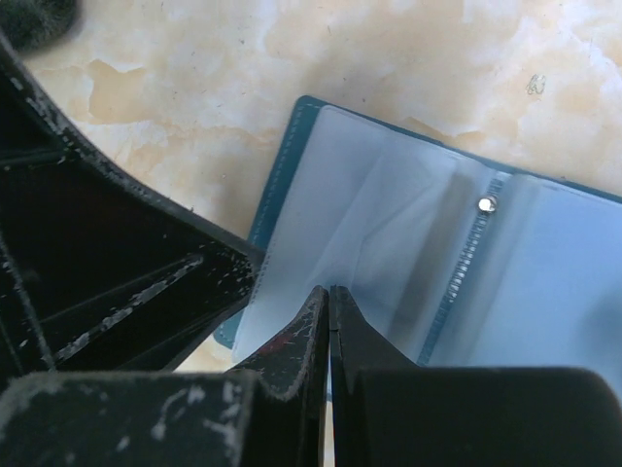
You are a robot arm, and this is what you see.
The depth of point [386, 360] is 0.08 metres.
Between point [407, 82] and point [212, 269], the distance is 0.10 metres.
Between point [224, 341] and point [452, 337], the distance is 0.09 metres.
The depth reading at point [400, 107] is 0.16 metres.
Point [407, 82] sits 0.16 metres from the camera.
